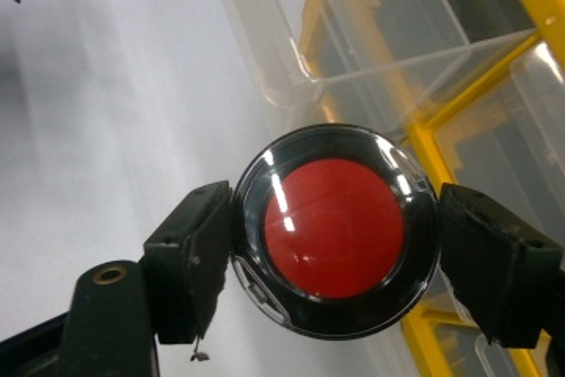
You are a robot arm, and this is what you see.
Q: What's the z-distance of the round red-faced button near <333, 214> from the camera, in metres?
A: Around 0.083 m.
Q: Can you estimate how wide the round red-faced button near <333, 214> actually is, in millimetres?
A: Around 33 mm.
